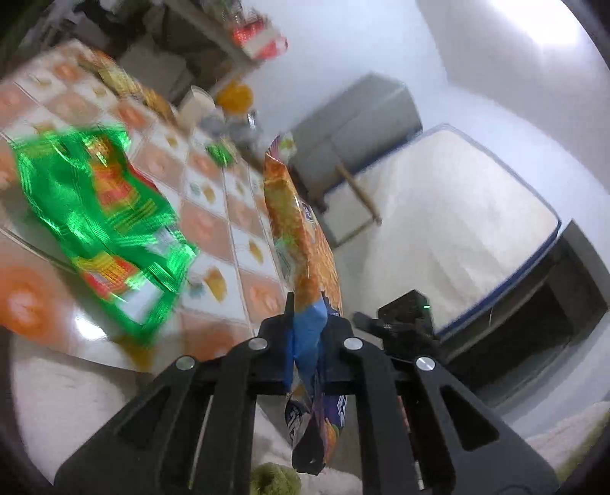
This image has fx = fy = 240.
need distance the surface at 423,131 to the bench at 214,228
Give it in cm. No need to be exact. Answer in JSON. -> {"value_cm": 232}
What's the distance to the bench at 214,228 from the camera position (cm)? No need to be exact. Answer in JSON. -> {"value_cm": 34}
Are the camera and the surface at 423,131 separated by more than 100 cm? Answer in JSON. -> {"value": true}
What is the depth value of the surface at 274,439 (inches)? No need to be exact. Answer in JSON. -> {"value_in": 8}
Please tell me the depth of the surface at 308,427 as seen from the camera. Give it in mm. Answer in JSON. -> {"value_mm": 83}
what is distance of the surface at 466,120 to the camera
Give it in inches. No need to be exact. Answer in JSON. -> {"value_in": 74}
